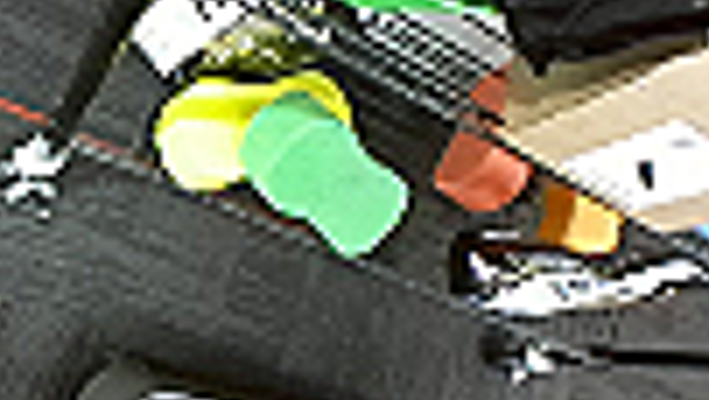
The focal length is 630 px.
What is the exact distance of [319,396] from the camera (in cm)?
98.1

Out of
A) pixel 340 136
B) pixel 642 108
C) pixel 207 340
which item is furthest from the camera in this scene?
pixel 207 340

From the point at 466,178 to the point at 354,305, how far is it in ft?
1.04

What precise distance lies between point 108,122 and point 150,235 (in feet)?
0.56

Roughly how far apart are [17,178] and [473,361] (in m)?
0.83

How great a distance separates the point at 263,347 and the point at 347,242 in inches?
11.19

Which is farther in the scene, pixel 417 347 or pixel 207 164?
pixel 417 347

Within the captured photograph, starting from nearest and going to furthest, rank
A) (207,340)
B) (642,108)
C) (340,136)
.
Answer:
(642,108), (340,136), (207,340)

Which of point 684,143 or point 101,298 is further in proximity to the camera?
point 101,298

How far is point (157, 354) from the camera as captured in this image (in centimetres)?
84.5

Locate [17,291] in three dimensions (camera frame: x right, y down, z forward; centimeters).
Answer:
(-43.1, 11.7, 75.3)

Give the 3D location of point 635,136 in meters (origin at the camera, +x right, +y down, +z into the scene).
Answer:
(0.168, -0.038, 0.411)

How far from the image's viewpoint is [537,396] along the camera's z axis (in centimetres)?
124.9

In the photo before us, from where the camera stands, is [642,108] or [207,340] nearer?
[642,108]

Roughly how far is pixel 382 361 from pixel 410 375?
0.06m

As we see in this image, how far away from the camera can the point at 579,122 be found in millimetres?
412

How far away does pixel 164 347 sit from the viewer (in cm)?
85.3

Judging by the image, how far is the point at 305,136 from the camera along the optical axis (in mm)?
619

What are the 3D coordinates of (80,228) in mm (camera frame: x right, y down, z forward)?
(-373, 38, 816)

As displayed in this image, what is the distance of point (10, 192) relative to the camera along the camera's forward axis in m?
0.73

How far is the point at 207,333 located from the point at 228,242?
141 mm

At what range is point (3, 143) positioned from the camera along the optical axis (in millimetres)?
777

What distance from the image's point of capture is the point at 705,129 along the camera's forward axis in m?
0.39
